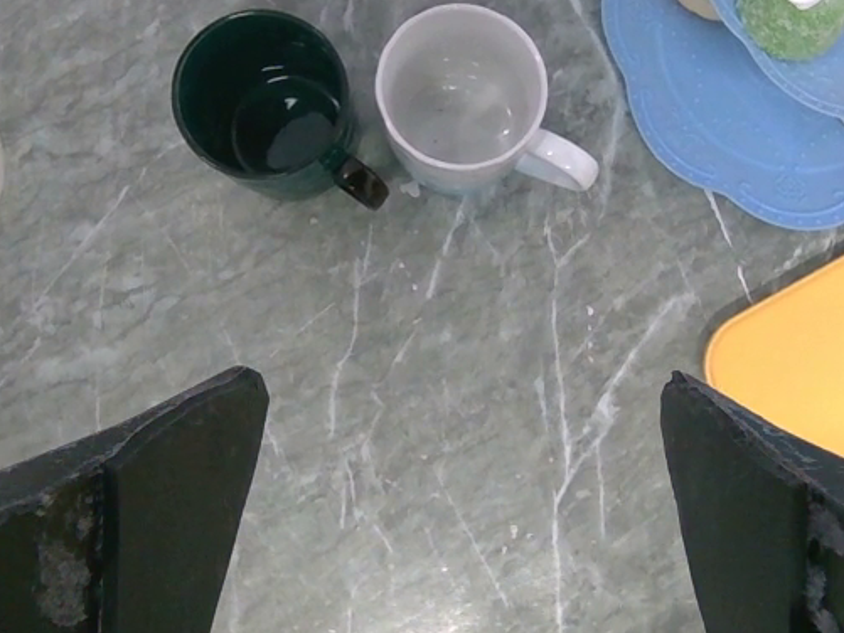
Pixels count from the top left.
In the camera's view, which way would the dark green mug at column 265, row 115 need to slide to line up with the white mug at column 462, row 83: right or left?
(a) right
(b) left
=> (a) right
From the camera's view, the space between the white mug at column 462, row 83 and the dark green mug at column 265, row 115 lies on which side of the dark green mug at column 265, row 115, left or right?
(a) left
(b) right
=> (b) right
